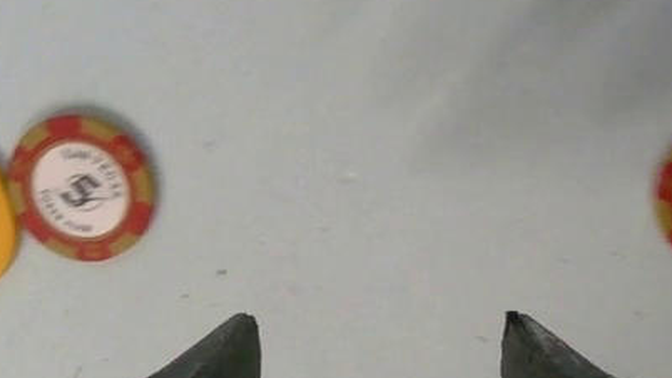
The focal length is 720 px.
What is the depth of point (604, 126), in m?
0.179
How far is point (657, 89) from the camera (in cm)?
17.5
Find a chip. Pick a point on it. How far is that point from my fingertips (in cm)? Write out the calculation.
Where the fingertips would meet: pixel (379, 328), depth ≈ 14.9 cm
Chip: pixel (77, 171), depth ≈ 19.0 cm
Ahead = object depth - fingertip depth = 19.0 - 14.9 = 4.1 cm
Right of the fingertips ≈ -8.0 cm
Down from the fingertips ≈ -3.7 cm
Total distance = sqrt(ahead^2 + right^2 + down^2) = sqrt(4.1^2 + (-8.0)^2 + (-3.7)^2) = 9.7 cm
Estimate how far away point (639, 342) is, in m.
0.196
